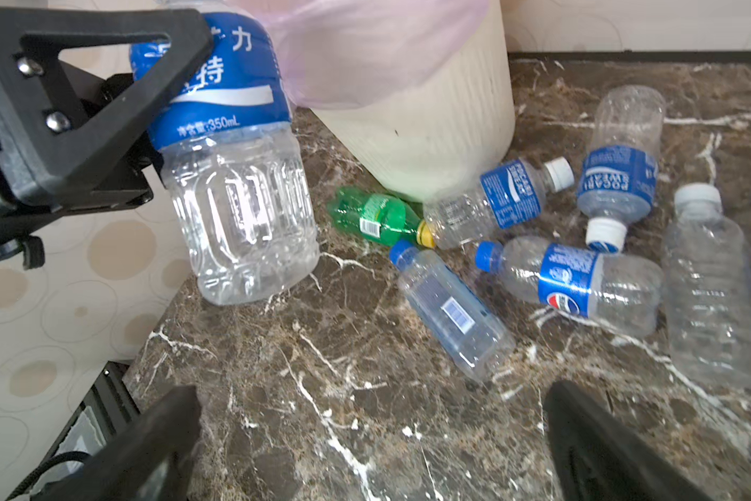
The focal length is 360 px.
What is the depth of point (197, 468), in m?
0.466
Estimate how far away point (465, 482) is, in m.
0.326
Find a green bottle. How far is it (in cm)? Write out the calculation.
Pixel: (378, 217)
Opposite edges: (375, 241), (390, 196)
Size in the image = sqrt((390 - 375)^2 + (241 - 196)^2) = 47 px
Actual size ≈ 5.7 cm
Depth = focal length * actual size / size in the image = 360 * 5.7 / 47 = 43.7 cm
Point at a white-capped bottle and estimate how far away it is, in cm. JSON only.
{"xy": [620, 164], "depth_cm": 33.5}
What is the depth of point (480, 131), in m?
0.404
